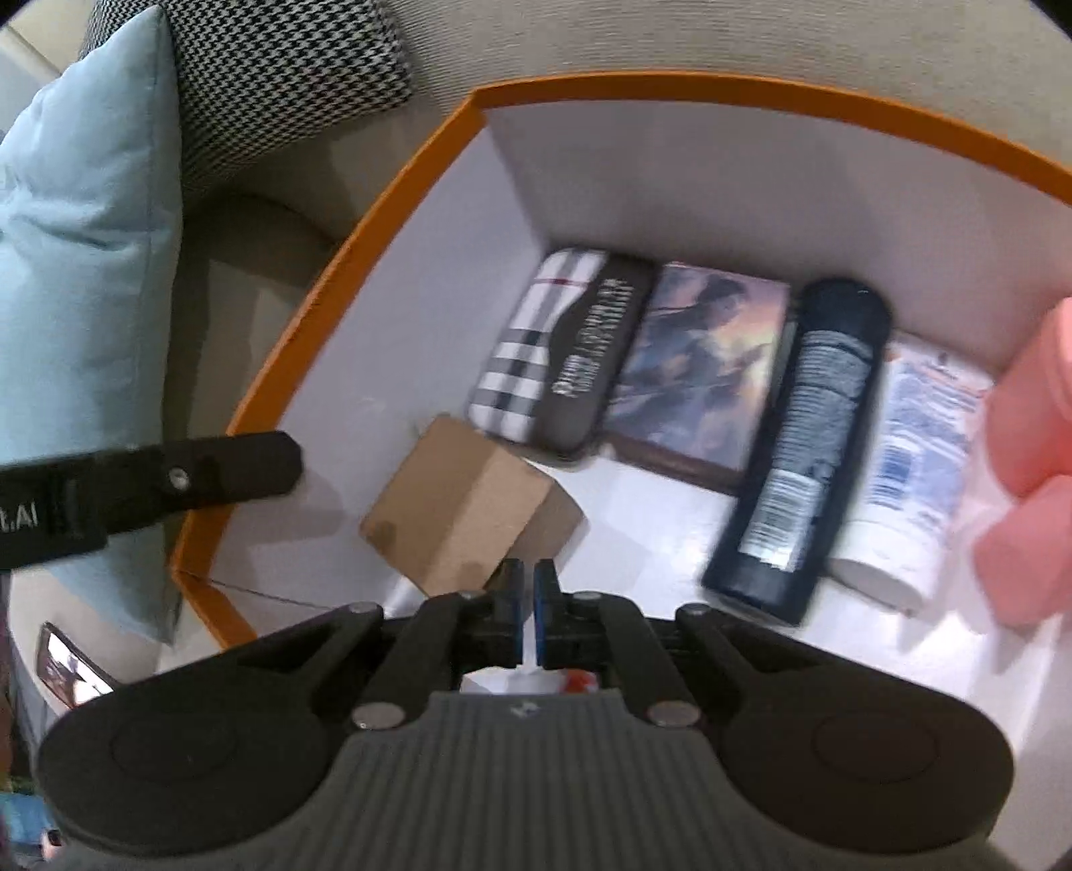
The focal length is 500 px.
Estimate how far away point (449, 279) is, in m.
0.189
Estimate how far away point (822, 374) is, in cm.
15.3
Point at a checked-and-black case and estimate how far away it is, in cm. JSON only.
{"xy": [563, 349], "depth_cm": 20.6}
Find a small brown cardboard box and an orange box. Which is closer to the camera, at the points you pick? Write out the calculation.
Small brown cardboard box: pixel (470, 503), depth ≈ 16.8 cm
Orange box: pixel (315, 295), depth ≈ 14.0 cm
Compare the depths: 14.0 < 16.8
Closer: orange box
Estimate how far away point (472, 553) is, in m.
0.163
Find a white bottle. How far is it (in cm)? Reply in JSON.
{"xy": [905, 463], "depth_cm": 13.9}
